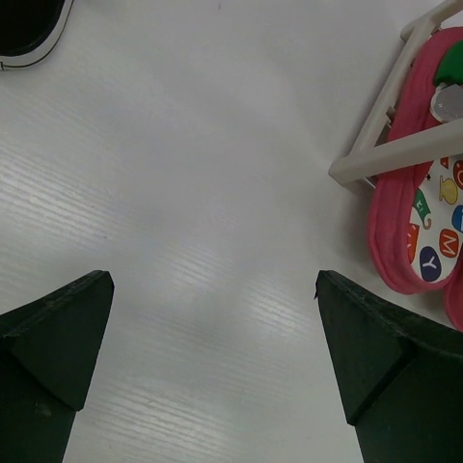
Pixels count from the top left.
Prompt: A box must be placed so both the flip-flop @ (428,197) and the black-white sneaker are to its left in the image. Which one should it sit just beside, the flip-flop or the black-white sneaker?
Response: The flip-flop

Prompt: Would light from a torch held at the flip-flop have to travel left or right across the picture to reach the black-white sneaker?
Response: Left

